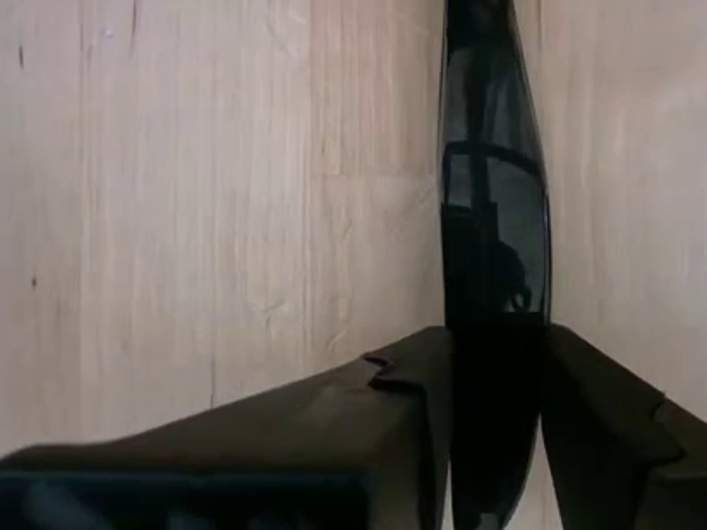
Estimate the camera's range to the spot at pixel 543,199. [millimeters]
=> Close to 102 mm.
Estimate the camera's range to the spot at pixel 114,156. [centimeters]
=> Roughly 11.6 cm from the viewpoint.
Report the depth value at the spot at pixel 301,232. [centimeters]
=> The camera is 11.1 cm from the spot at pixel 301,232.
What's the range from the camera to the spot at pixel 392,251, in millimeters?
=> The spot at pixel 392,251 sits about 109 mm away.
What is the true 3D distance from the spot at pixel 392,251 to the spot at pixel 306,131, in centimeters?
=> ~2.9 cm
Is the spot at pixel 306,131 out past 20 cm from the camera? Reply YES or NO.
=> NO
